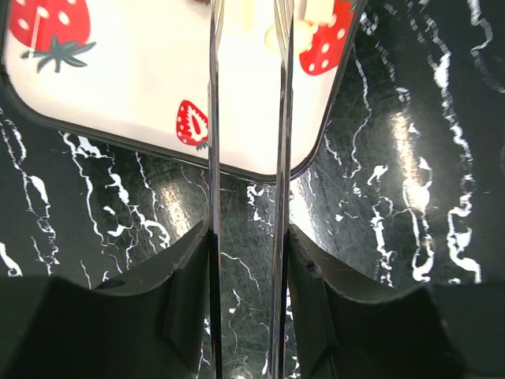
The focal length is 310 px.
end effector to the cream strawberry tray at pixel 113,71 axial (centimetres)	15.8
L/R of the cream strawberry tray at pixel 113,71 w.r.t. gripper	left
